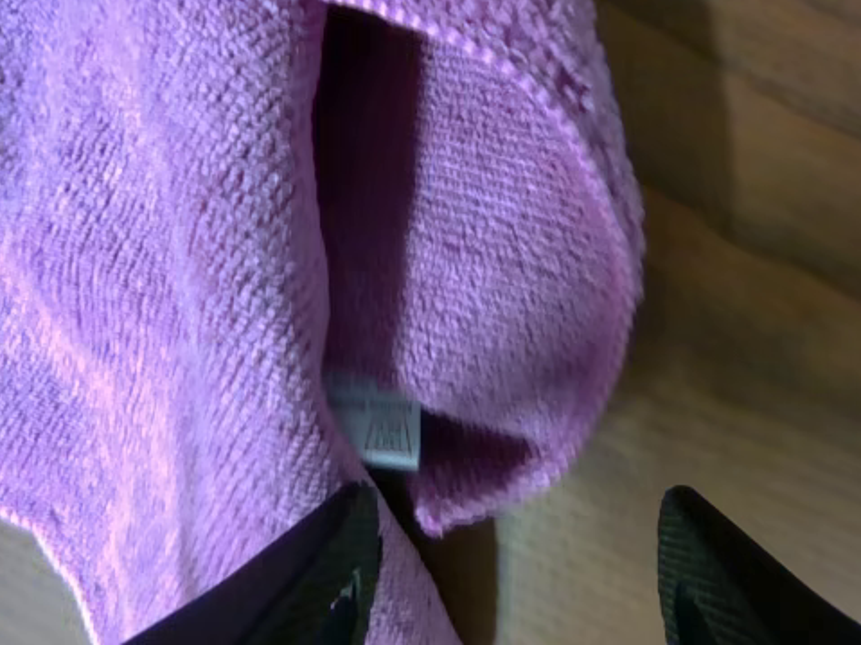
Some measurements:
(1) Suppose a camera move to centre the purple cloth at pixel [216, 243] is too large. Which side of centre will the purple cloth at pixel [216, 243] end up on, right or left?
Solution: right
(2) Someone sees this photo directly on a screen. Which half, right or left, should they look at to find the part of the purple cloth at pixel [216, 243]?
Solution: left
